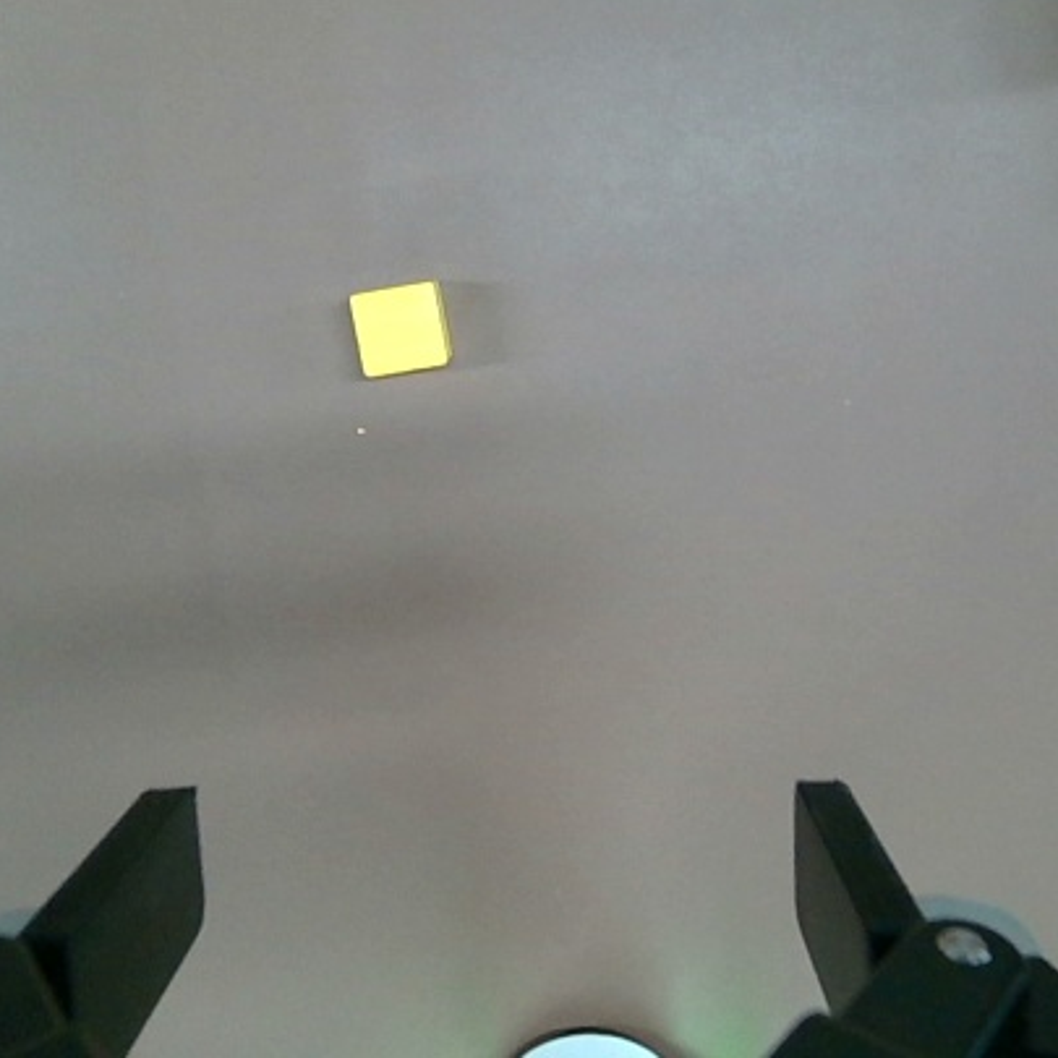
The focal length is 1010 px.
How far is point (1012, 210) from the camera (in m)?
0.631
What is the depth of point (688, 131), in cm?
62.2
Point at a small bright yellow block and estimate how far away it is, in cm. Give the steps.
Position in the image: (398, 320)
Endpoints: (355, 337), (445, 321)
Apparent span = √((445 − 355)² + (337 − 321)²) = 91 px
Physical span ≈ 5.3 cm
Distance = focal length × physical span / apparent span = 1010 × 5.3 / 91 = 58.8 cm
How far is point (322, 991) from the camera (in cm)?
72.1
